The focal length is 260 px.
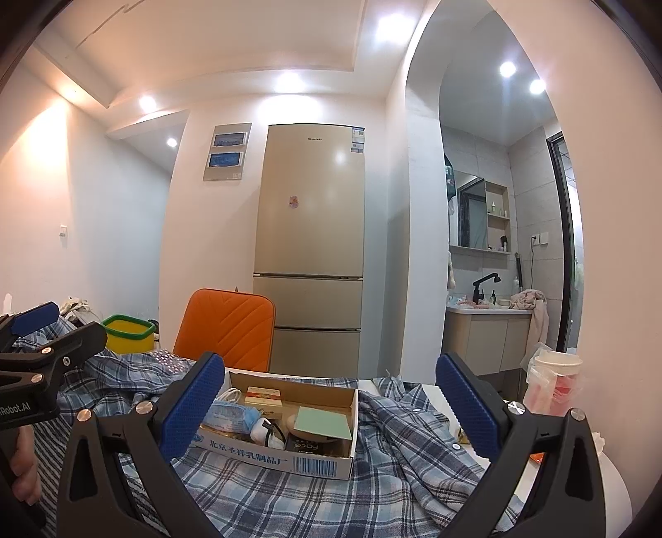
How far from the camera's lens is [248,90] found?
5.235 ft

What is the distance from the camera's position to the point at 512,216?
1.736m

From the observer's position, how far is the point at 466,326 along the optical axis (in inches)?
50.39

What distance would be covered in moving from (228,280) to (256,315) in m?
1.147

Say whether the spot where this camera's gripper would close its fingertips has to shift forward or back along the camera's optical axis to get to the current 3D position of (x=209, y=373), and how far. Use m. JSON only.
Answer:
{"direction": "back", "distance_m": 0.037}

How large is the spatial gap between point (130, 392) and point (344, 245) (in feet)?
3.417

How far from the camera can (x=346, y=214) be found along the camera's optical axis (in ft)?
3.907

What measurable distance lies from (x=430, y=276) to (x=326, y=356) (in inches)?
26.90

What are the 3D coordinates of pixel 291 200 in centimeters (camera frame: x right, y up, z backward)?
(-19.2, 37.6, -117.7)

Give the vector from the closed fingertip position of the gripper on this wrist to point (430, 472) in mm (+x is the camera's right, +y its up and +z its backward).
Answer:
(111, -180, -77)

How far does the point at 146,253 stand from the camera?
2.748 metres

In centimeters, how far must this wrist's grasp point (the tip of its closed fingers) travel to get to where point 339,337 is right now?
108.3

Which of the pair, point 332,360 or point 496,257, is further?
point 496,257

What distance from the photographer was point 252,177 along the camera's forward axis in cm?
166.2

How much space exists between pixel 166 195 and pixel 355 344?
3444 millimetres

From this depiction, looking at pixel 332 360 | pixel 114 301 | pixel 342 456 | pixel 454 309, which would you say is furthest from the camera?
pixel 114 301

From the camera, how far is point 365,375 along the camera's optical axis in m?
1.709

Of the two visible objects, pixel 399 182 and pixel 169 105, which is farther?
pixel 169 105

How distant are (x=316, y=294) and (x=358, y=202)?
486 mm

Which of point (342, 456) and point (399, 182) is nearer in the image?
point (342, 456)

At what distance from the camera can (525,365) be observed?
1.308 meters

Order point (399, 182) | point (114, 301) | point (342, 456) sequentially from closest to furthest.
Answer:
1. point (342, 456)
2. point (399, 182)
3. point (114, 301)

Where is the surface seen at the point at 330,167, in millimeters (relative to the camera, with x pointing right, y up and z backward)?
(-3, 555, -1187)

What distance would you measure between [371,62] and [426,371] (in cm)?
205.1

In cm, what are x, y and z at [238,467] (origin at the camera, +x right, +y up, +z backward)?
(-10.8, -22.1, -22.3)

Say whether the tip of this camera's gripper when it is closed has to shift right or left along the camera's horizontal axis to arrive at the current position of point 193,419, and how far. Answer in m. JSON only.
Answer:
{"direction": "left", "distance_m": 0.053}

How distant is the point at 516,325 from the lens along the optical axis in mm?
1297
